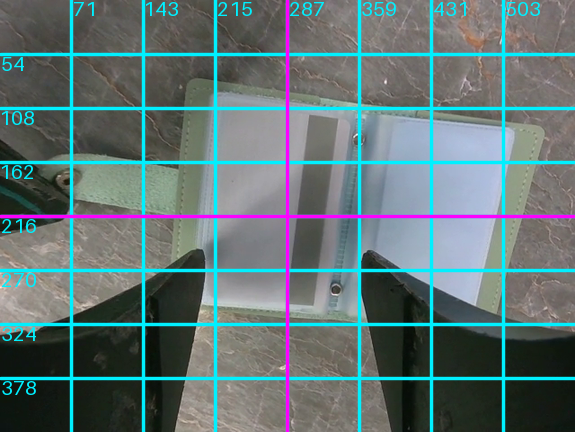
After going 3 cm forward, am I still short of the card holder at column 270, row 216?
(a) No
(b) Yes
(a)

